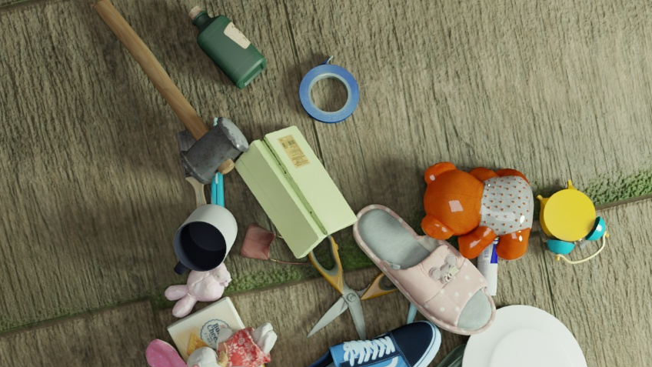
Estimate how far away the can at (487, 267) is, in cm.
114.8
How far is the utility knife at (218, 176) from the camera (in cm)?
111.6
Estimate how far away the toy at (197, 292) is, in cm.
110.8
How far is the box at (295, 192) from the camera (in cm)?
109.0
